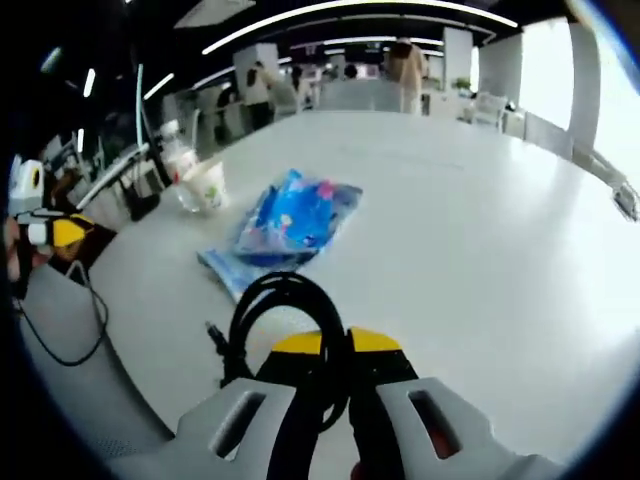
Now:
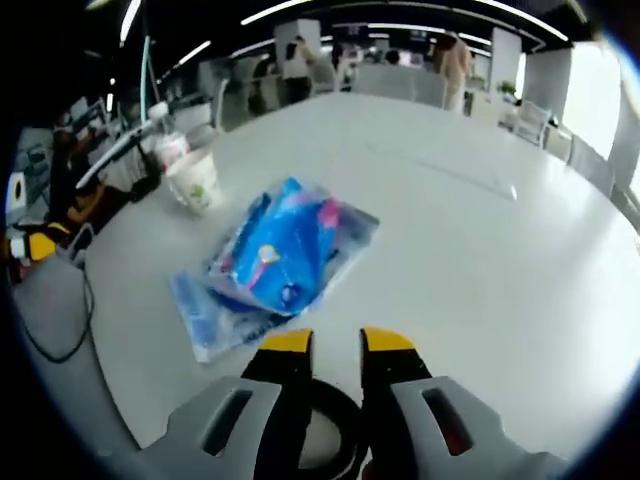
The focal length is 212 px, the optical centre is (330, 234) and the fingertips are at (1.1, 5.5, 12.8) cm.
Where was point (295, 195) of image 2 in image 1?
[297, 181]
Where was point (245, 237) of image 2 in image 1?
[265, 212]
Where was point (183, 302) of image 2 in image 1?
[220, 266]
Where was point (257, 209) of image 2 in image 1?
[267, 197]
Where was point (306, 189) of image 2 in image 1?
[304, 177]
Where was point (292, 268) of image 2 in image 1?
[306, 226]
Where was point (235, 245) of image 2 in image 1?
[257, 219]
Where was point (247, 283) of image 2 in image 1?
[275, 239]
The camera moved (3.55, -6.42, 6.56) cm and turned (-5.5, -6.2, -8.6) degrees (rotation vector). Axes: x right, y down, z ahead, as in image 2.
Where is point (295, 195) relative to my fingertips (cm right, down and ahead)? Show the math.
Same point in image 1: (297, 181)
Lens distortion: small
Corrected for the turn = (297, 181) rotated by (5.5, 6.2, 8.6) degrees = (329, 157)
Parallax in y = 157 - 195 = -38 px
Pixels from centre = 157 - 234 = -77 px
Depth = (focal length × move down - pixels from centre × move ahead) / parallax = (212 × (-6.42) - (-77) × 6.56) / (-38) = (-1361.04 - (-505.12)) / (-38) = -855.92 / (-38) = 22.5 cm
Right of the camera = (x - centre x) × depth / focal length = (295 - 330) × 22.5 / 212 = -3.7 cm
Down from the camera = (y - centre y) × depth / focal length = (195 - 234) × 22.5 / 212 = -4.1 cm
Offset = (right, down, depth) - fingertips = (-3.7, -4.1, 22.5) - (1.1, 5.5, 12.8) = (-4.8, -9.6, 9.7) cm
Between the fingers? no
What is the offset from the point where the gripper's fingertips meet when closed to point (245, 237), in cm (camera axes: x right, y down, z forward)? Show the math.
Same point in image 1: (265, 212)
Lens distortion: small
Corrected for the turn = (265, 212) rotated by (5.5, 6.2, 8.6) degrees = (294, 184)
Parallax in y = 184 - 237 = -53 px
Pixels from centre = 184 - 234 = -50 px
Depth = (focal length × move down - pixels from centre × move ahead) / parallax = (212 × (-6.42) - (-50) × 6.56) / (-53) = (-1361.04 - (-328)) / (-53) = -1033.04 / (-53) = 19.5 cm
Right of the camera ≈ -8.2 cm
Down from the camera ≈ 0.3 cm
Offset = (right, down, depth) - fingertips = (-8.2, 0.3, 19.5) - (1.1, 5.5, 12.8) = (-9.3, -5.2, 6.7) cm
Between the fingers? no
